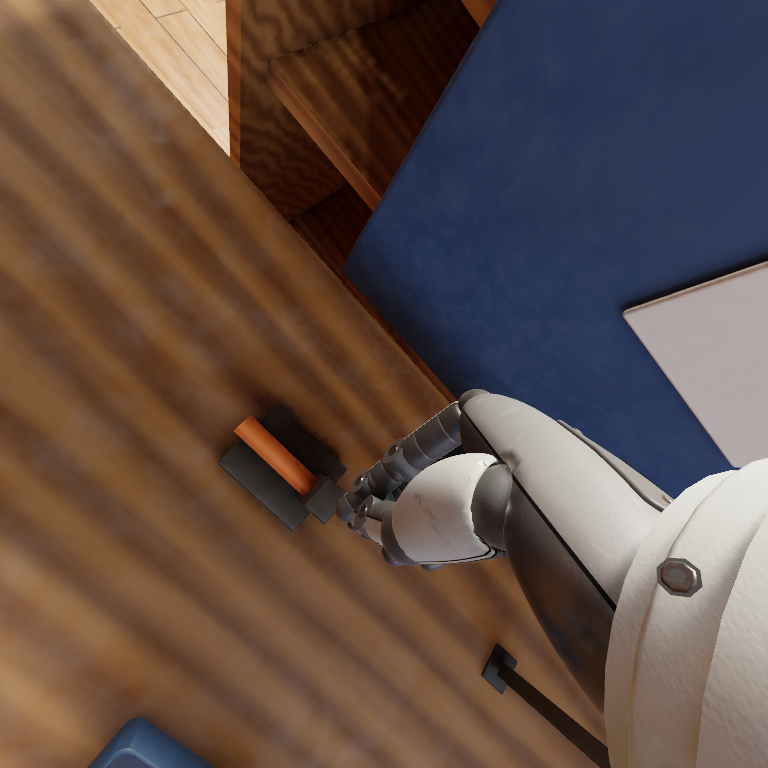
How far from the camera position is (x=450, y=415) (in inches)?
4.73

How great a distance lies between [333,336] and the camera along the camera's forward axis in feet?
1.27

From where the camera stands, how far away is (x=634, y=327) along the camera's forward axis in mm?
363

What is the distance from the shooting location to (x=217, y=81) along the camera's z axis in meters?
1.22

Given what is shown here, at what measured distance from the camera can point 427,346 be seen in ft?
2.19

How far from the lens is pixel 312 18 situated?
567mm

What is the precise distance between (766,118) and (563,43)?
5.94 inches

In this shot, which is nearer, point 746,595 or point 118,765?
point 746,595

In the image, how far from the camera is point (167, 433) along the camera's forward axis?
0.31 m

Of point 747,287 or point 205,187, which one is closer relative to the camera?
point 747,287

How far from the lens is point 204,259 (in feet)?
1.13

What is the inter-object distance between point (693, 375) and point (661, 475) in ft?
0.74

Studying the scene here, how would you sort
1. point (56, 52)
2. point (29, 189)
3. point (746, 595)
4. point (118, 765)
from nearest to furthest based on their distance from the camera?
point (746, 595) → point (118, 765) → point (29, 189) → point (56, 52)

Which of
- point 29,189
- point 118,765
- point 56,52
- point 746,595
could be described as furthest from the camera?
point 56,52

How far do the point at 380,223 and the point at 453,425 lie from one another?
479 millimetres

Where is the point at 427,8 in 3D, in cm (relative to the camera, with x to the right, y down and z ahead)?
(9.9, -85.8, 75.5)

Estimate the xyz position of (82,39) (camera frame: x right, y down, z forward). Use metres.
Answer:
(-0.302, -0.345, 0.331)

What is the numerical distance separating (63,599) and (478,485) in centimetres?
36.2

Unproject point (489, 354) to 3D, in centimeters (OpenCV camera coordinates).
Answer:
(18.0, -5.0, 56.4)

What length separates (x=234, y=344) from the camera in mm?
342

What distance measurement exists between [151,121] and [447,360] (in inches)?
20.98

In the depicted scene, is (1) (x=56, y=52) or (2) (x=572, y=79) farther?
(1) (x=56, y=52)

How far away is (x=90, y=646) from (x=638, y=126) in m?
0.60
